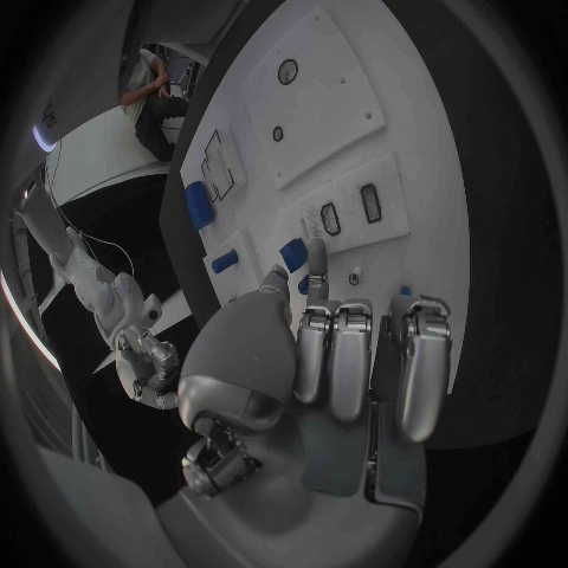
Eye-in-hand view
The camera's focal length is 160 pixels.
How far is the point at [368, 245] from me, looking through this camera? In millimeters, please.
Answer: 131
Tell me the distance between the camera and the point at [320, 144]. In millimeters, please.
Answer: 113
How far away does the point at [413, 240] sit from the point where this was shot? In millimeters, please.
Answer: 105
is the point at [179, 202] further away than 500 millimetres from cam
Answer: No.
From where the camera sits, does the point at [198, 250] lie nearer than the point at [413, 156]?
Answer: No.
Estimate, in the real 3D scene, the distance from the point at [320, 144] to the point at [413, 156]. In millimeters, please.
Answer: 74
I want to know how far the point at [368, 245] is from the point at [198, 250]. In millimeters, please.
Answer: 359
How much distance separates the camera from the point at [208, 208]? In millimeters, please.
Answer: 240
